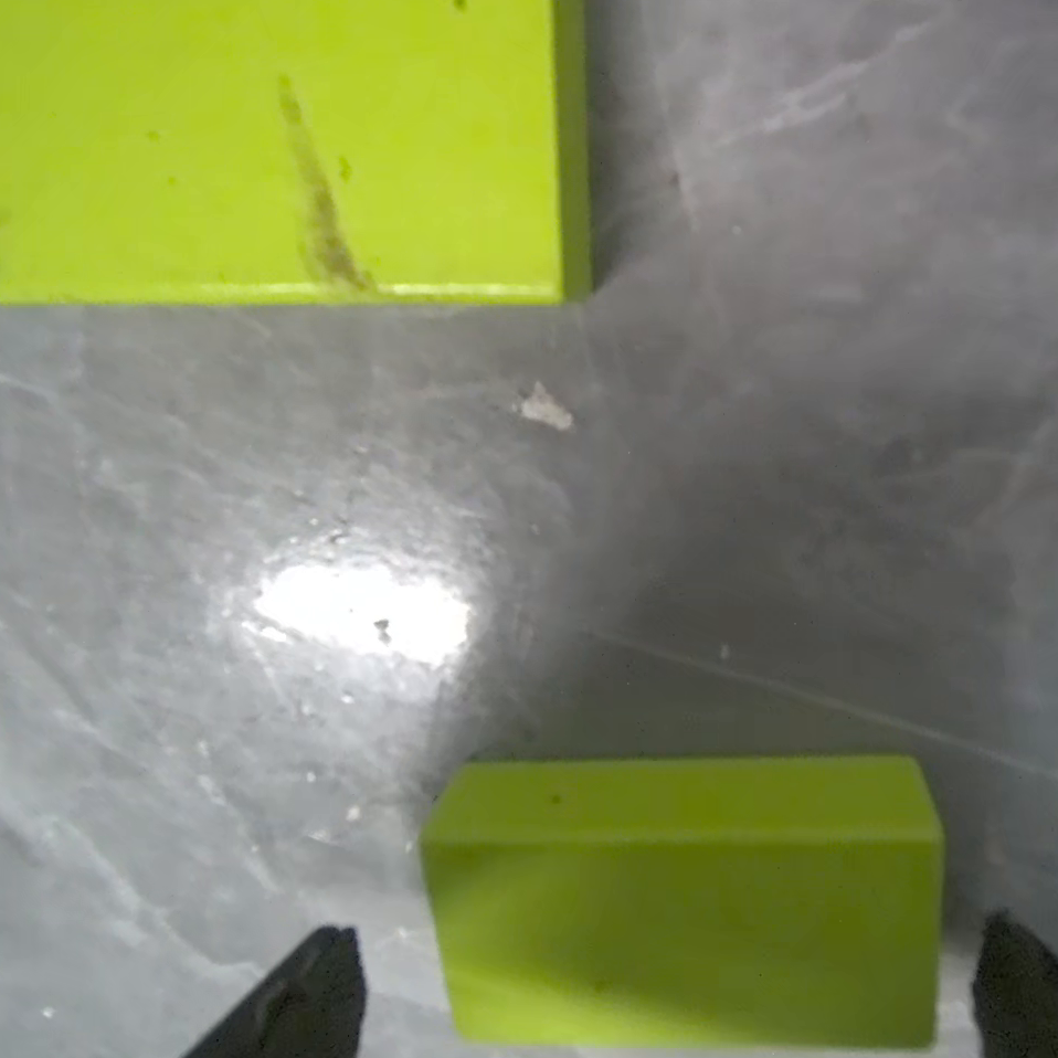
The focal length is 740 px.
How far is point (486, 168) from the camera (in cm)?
6.7
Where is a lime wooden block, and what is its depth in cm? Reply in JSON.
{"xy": [660, 900], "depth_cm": 8.4}
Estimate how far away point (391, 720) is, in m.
0.101
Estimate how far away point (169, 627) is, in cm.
10.0
